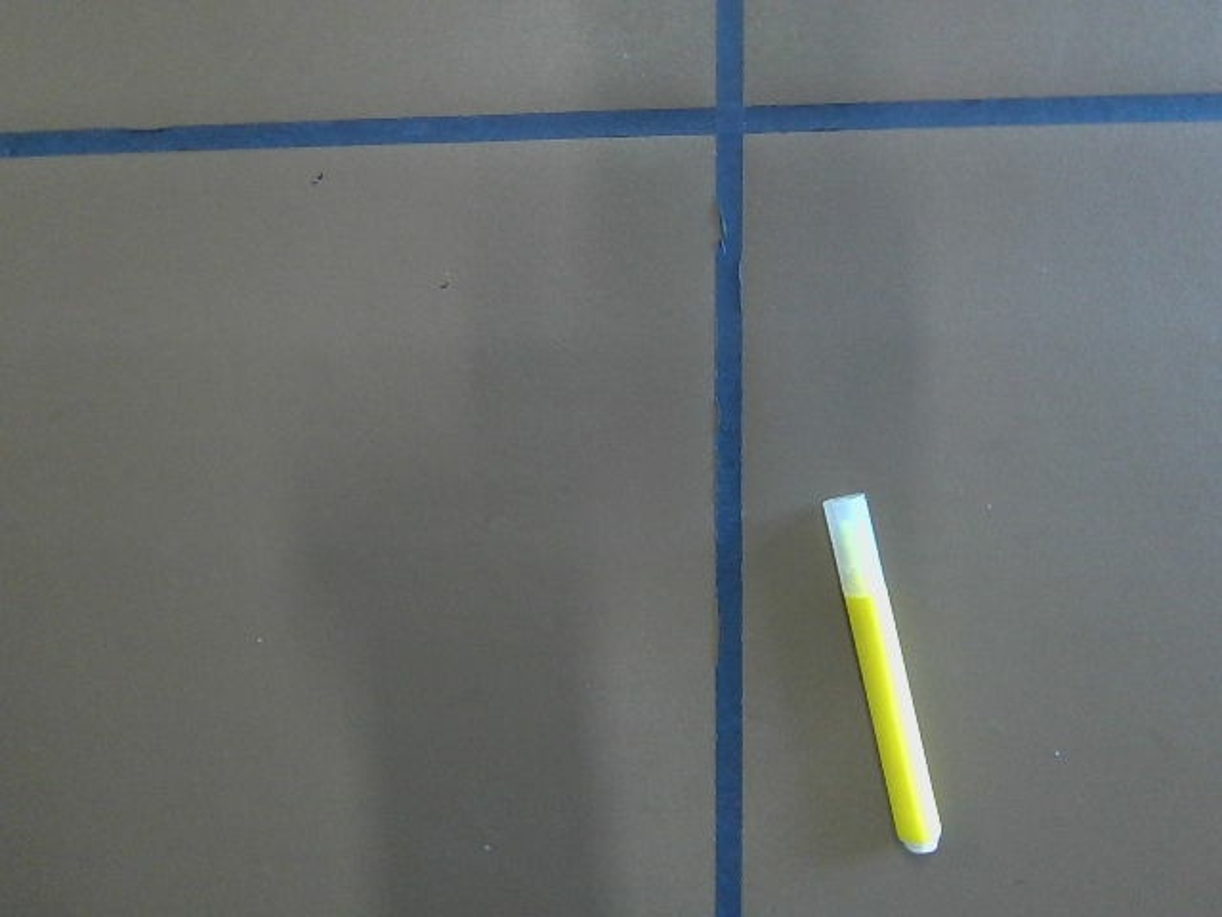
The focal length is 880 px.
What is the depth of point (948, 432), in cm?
33.1
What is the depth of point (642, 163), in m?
0.337
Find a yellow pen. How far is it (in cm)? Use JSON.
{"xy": [884, 677], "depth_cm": 33.0}
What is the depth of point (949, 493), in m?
0.332
